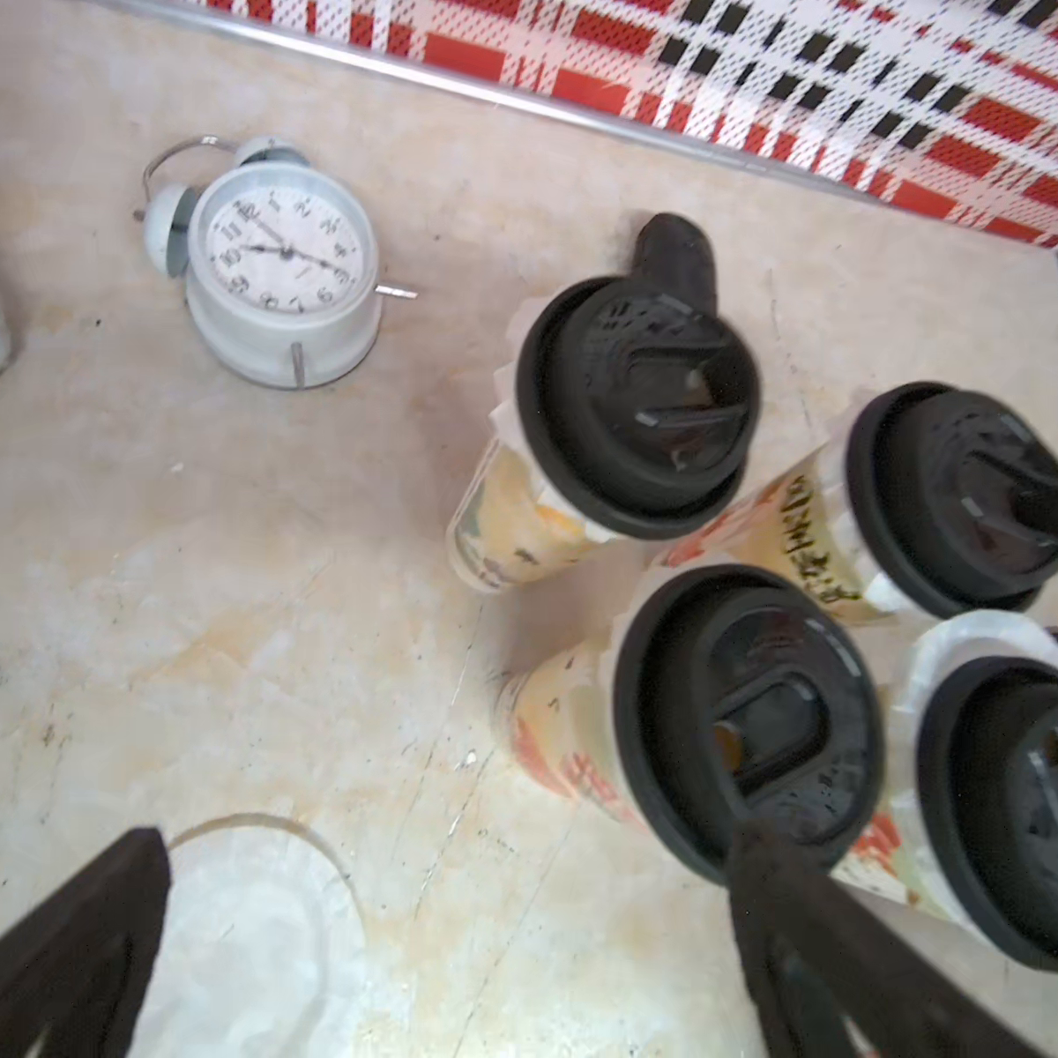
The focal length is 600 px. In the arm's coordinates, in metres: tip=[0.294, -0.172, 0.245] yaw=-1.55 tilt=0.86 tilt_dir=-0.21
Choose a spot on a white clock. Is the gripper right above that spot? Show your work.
White clock: at (282, 267)
Where the gripper would land: (328, 793)
Gap right in the picture ≈ -0.047 m
Gap up in the picture ≈ 0.259 m
Picture right, in the arm's axes = (cos(yaw), sin(yaw)) = (cos(-1.55), sin(-1.55)) = (0.021, -1.000)
Picture up, in the arm's axes = (-sin(yaw), cos(yaw)) = (1.000, 0.021)
Move = gap right · picture right + gap up · picture up = -0.047 · (0.021, -1.000) + 0.259 · (1.000, 0.021) = (0.258, 0.052) m
Goal = tip + move = (0.294, -0.172) + (0.258, 0.052) = (0.552, -0.120) m
Length of the move = √(0.258² + 0.052²) = 0.263 m
Lined up (within 0.02 m)? 0.263 ≥ 0.02, so no
